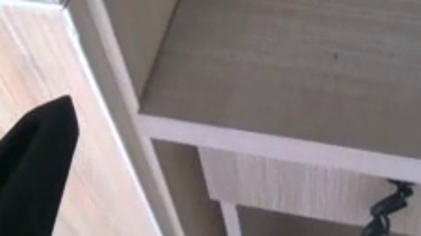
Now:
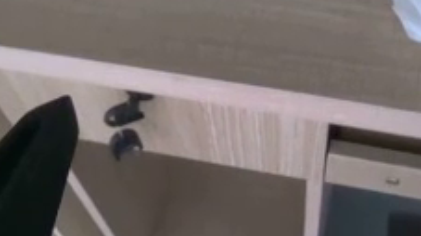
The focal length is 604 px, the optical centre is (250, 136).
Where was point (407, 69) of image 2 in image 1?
out of view
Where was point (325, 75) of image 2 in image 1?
out of view
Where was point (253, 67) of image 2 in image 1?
out of view
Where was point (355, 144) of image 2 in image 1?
out of view
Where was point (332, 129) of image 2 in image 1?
out of view
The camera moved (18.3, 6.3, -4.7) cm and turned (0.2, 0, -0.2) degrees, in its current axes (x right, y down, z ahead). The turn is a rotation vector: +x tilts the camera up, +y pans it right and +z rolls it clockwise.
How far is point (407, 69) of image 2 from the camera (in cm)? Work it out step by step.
In image 1: out of view, so can't triangulate
Depth by eye ≈ 39.2 cm
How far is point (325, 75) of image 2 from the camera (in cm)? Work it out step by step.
In image 1: out of view, so can't triangulate
Depth by eye ≈ 39.2 cm
